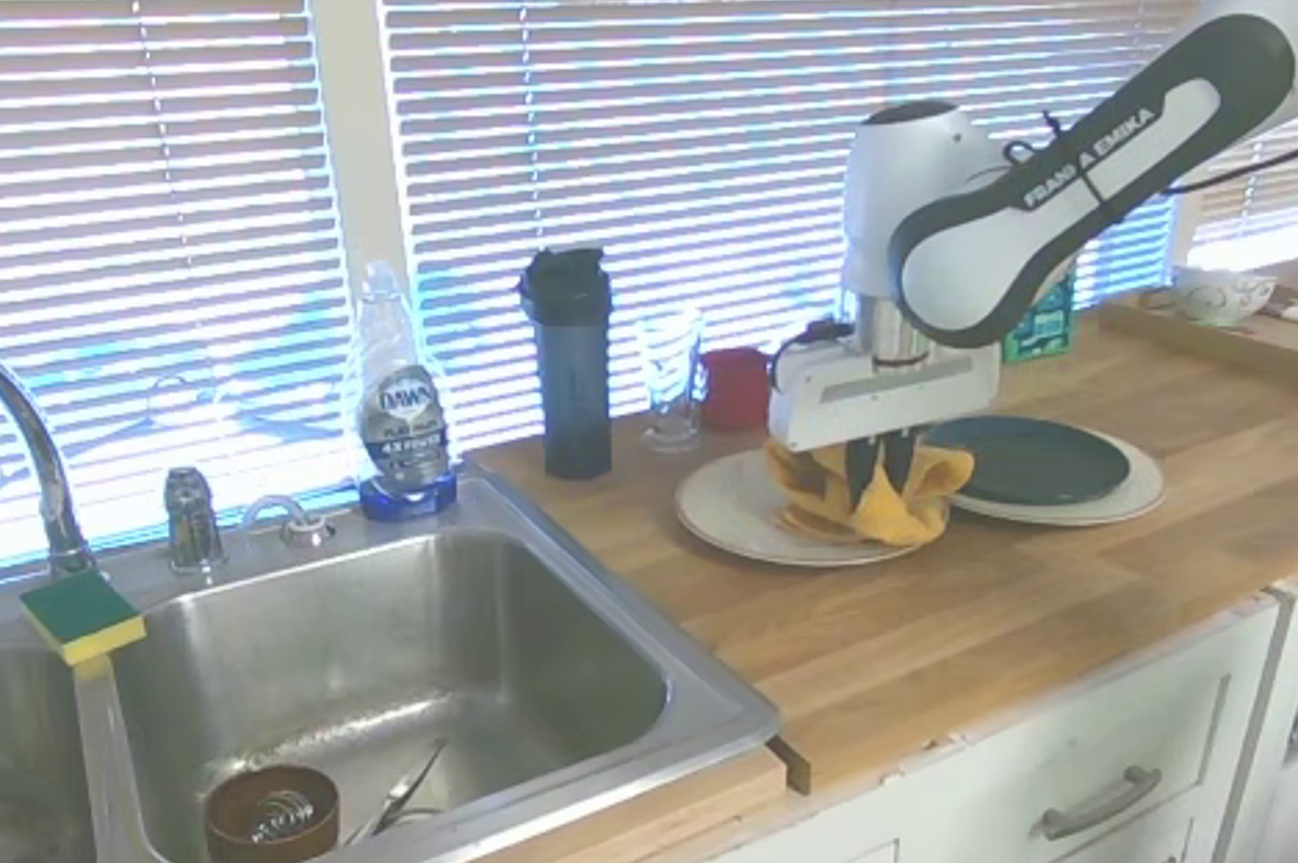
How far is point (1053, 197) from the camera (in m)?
0.653
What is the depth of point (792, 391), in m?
0.860
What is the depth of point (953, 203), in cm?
69.2
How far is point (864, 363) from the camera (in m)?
0.869
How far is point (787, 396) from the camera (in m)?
0.866
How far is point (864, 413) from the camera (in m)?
0.893
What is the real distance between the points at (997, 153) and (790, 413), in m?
0.240
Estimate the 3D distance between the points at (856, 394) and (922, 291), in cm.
17.9
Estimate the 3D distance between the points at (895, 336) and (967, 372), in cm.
10.4
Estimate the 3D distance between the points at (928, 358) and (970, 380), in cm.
5.1
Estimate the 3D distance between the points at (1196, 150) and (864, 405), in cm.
32.8
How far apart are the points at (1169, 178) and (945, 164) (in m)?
0.182
